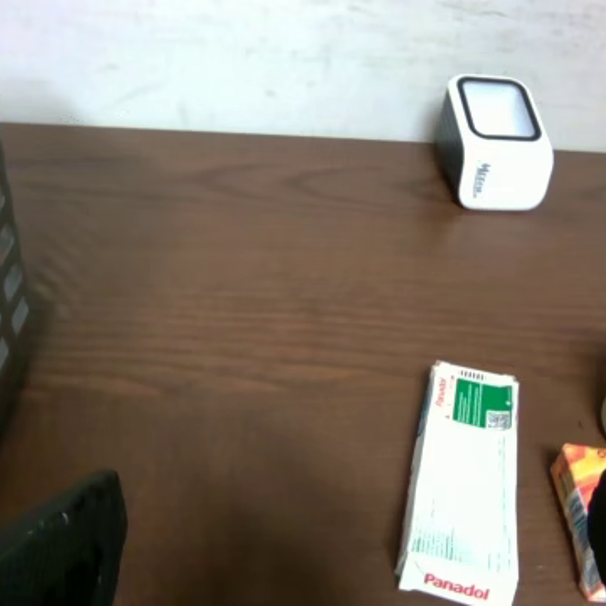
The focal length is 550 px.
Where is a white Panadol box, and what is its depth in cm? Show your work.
Pixel: (460, 536)
Endpoints: (411, 477), (515, 491)
Apparent size = √((515 - 411)² + (491 - 477)²) = 105 px
Real size ≈ 5.3 cm
Depth = focal length × real size / apparent size = 550 × 5.3 / 105 = 27.8 cm
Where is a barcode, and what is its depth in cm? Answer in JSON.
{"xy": [497, 419], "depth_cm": 31.0}
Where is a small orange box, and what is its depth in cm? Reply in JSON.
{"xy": [583, 462], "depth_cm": 28.7}
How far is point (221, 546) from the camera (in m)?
0.263
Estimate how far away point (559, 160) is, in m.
0.630
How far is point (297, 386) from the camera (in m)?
0.343
